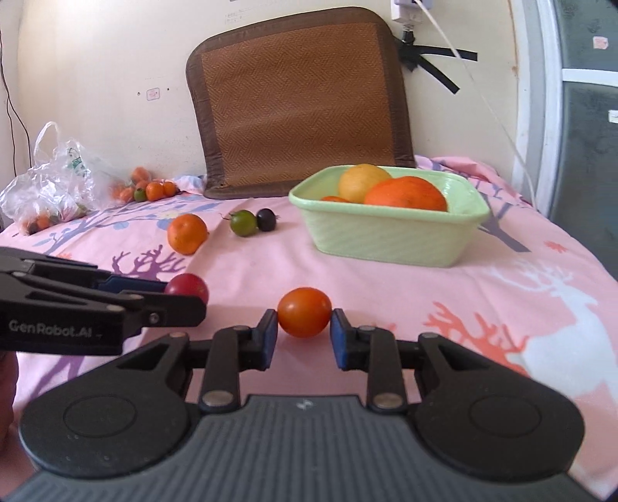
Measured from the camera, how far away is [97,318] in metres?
0.082

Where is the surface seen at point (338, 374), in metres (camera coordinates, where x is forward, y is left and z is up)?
(0.143, -0.020, -0.068)

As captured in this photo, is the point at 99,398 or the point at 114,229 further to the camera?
the point at 114,229

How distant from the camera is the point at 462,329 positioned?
16.0 cm

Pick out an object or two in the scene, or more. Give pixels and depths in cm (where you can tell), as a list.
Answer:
- pink cloth [425, 285]: 20.4 cm
- clear plastic bag [50, 185]
- brown woven mat [301, 100]: 46.1 cm
- orange tomato [304, 312]: 13.1 cm

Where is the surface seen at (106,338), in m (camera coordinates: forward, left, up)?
(0.084, 0.071, -0.033)

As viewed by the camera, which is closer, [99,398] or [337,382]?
[99,398]

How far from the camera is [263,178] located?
0.519 metres

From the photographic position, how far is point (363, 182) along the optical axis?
273 millimetres

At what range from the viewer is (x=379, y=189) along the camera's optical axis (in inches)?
9.28

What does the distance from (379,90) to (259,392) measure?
483mm

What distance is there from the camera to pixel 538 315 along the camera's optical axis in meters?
0.155

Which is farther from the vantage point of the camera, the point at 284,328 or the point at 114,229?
the point at 114,229

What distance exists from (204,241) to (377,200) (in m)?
0.169

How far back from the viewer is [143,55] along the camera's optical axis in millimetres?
441

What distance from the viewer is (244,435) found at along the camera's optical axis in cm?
4.5

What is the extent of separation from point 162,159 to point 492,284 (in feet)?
2.021

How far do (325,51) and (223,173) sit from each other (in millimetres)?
300
